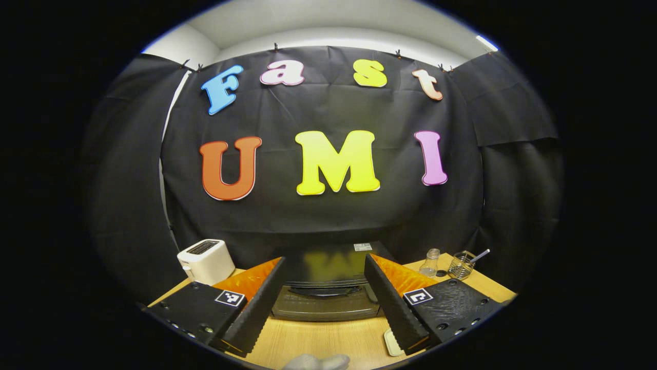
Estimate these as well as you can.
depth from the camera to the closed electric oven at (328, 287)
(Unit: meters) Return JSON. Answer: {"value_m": 0.234}
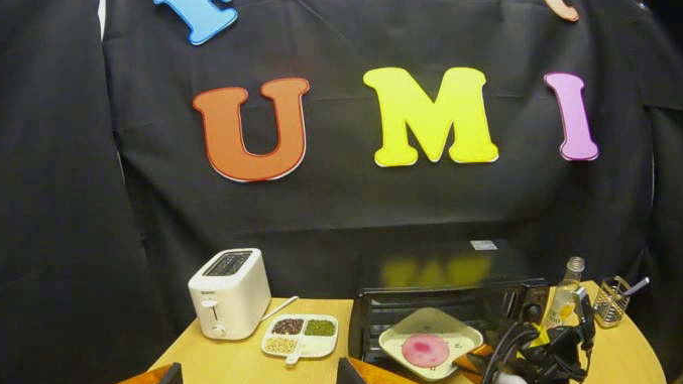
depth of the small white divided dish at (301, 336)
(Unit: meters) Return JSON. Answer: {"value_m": 0.543}
